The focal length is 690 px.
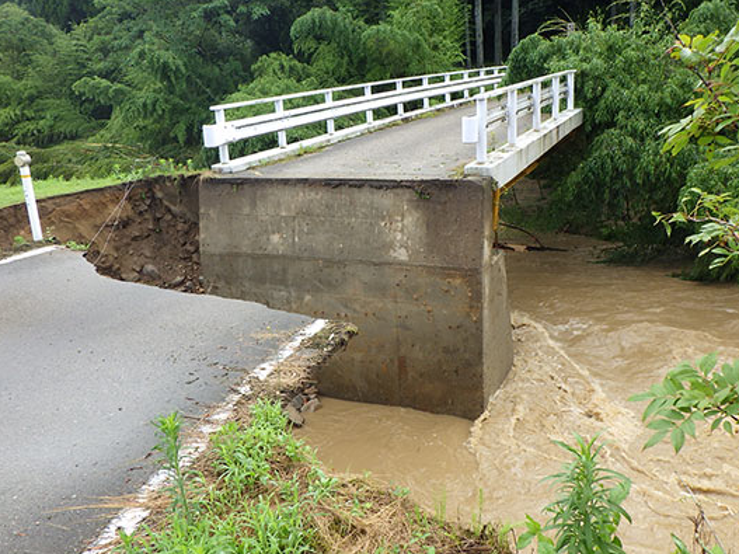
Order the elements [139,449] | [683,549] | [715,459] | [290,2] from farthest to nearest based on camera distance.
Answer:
[290,2]
[715,459]
[139,449]
[683,549]

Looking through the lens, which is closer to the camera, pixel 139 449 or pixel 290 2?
pixel 139 449

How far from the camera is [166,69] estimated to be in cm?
2234

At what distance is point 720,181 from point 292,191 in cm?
732

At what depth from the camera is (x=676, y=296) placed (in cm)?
1240

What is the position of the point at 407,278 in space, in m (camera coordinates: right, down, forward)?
(0.47, 0.02, 8.56)

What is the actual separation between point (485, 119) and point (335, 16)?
1549 cm

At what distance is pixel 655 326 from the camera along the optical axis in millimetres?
10996

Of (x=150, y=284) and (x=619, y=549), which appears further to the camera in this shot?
(x=150, y=284)

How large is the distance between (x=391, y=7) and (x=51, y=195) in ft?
62.8

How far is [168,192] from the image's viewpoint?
1092 centimetres

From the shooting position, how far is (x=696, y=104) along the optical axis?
2.37m

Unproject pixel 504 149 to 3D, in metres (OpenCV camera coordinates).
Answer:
(1.85, -1.75, 9.37)

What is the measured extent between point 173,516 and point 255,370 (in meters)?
1.82

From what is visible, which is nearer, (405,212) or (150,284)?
(405,212)

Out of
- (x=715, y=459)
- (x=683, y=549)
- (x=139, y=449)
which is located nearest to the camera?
(x=683, y=549)

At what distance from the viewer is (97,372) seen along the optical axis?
556 cm

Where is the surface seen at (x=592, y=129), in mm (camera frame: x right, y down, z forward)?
(4563, -3013, 13947)

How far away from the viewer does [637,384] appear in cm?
930

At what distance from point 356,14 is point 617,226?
1425 centimetres

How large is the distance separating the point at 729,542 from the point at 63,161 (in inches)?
860

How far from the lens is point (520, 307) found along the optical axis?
12575 mm

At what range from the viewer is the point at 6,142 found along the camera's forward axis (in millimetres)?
28664
